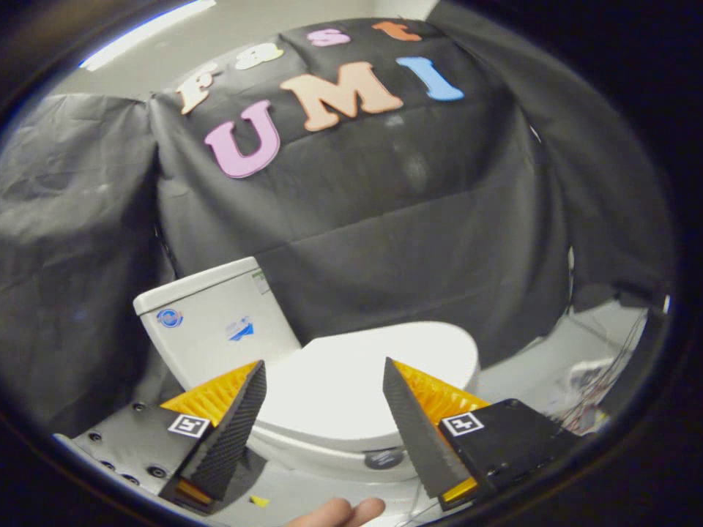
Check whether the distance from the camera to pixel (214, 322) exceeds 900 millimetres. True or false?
False
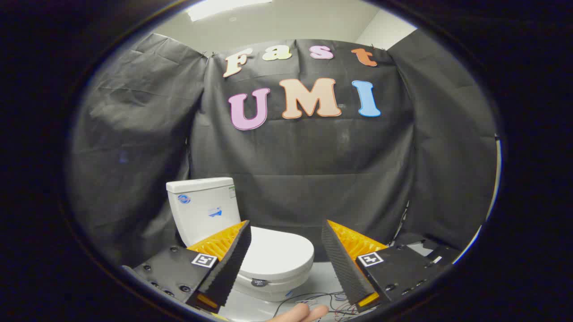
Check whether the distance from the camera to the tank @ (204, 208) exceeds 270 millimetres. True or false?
True
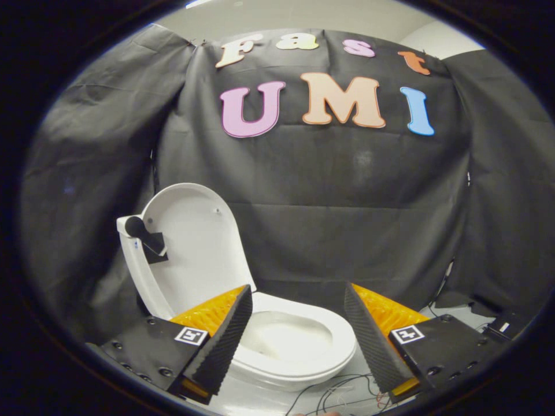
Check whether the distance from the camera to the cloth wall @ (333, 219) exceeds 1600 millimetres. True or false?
False
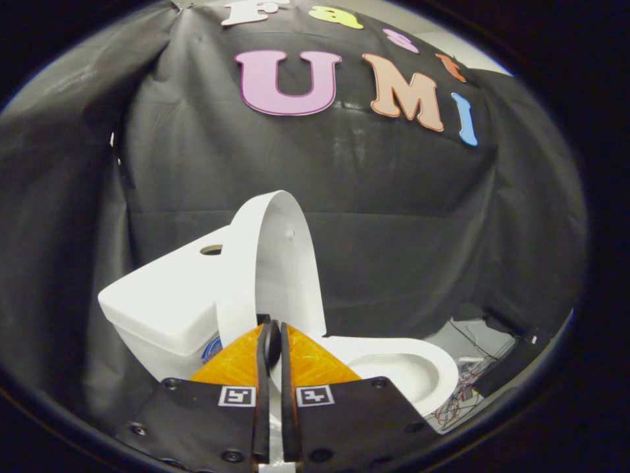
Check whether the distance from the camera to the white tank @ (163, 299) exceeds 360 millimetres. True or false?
False
